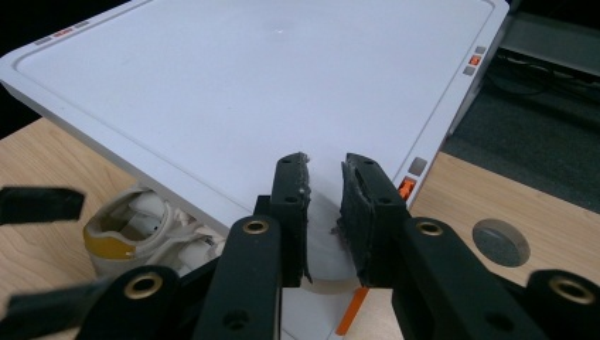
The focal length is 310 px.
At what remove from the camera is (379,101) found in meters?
0.155

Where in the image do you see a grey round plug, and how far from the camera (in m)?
[501, 241], 0.286 m

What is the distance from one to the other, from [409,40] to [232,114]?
0.123 m

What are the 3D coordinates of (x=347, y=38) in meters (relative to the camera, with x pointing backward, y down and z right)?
(-0.195, -0.084, 0.031)

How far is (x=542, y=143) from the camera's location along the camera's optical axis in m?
1.235

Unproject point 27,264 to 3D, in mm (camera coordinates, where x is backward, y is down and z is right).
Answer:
(-277, 85, -247)

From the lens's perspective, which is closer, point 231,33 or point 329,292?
point 329,292

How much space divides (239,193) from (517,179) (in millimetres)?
1301

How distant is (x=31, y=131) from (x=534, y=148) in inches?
60.25

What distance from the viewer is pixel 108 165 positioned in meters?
0.352

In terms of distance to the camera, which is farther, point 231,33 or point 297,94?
point 231,33

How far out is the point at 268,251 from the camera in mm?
63

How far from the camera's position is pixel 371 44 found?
0.191m

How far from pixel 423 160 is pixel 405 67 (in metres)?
0.075

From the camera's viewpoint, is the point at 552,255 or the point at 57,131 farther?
the point at 57,131

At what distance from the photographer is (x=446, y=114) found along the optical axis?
143mm

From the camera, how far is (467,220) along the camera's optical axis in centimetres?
30.0

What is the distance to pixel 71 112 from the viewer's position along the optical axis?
0.476ft
